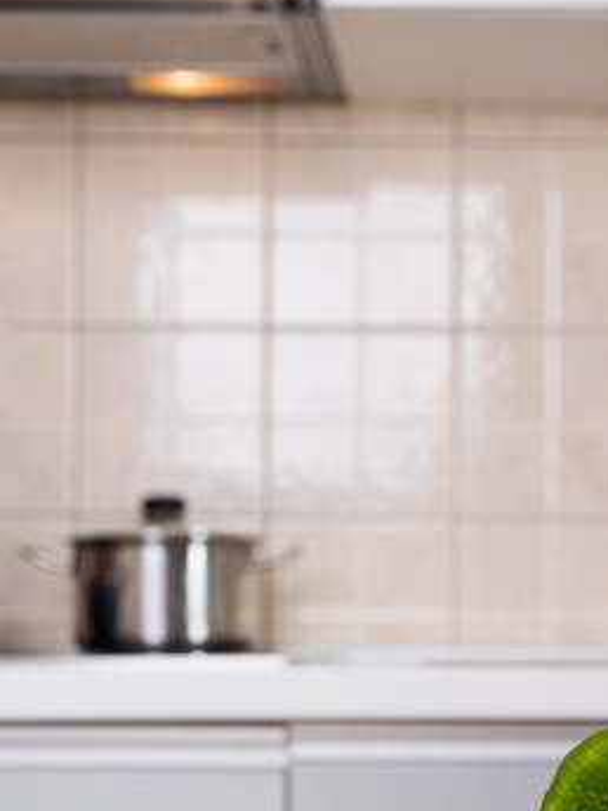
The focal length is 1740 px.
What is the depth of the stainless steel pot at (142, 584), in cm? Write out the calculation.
Endpoints: (18, 553), (299, 549)
Real span ≈ 33.7 cm
Apparent span = √((299 − 18)² + (553 − 549)²) = 281 px
Distance = focal length × real span / apparent span = 1740 × 33.7 / 281 = 208.7 cm
